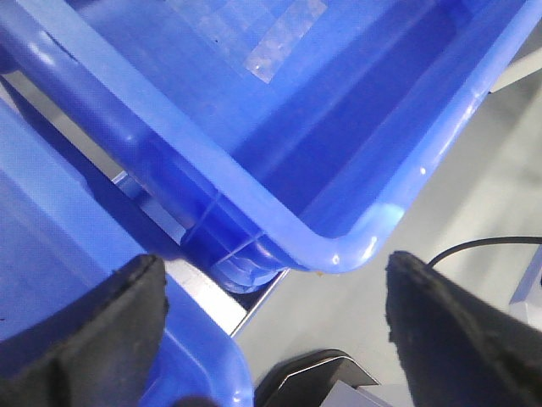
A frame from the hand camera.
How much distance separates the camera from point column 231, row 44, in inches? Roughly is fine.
Its depth is about 17 in.
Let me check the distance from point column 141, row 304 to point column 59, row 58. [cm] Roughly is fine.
Best guess: 15 cm.
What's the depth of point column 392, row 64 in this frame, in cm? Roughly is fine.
About 47 cm.
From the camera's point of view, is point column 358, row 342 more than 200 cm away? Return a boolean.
False
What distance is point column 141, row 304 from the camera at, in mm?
It's roughly 97 mm from the lens.
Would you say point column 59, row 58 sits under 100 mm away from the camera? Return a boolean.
False
